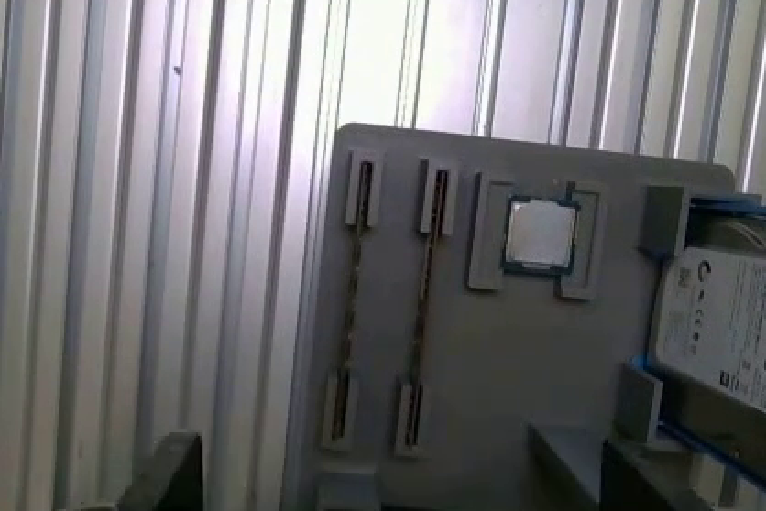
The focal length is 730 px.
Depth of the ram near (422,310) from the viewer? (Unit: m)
0.358 m
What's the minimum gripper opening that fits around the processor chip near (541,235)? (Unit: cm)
3.3 cm
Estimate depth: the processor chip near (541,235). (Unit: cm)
35.1 cm
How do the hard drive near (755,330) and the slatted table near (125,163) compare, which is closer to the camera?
the hard drive
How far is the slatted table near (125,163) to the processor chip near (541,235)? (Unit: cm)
20.8 cm
